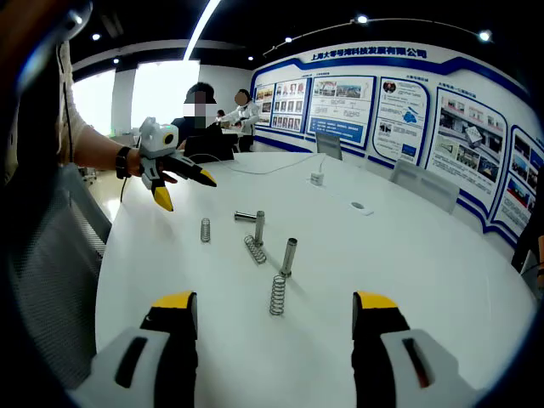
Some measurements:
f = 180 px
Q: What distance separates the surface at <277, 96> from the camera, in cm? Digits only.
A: 323.9
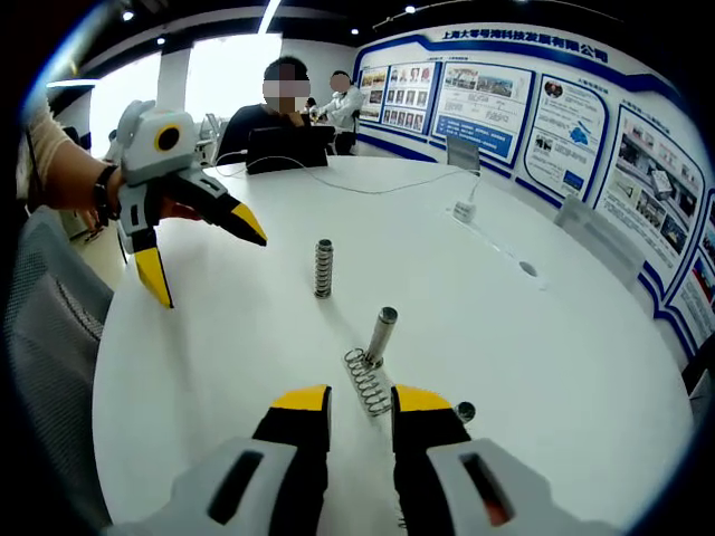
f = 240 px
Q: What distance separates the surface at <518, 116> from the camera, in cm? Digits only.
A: 136.8
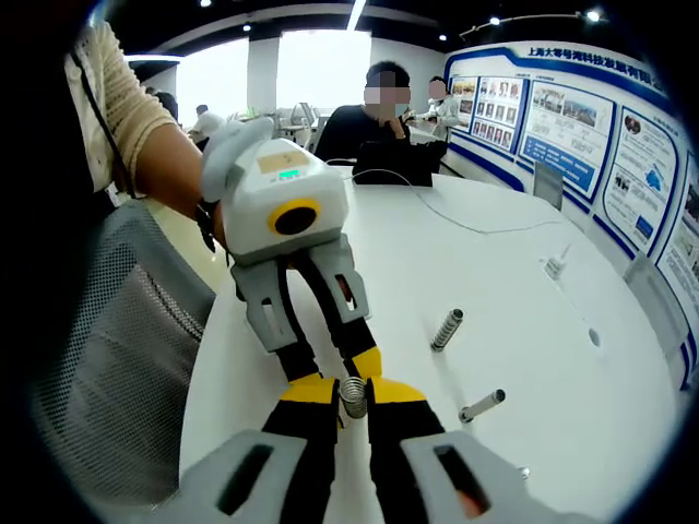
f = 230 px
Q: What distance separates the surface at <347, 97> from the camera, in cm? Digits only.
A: 331.5
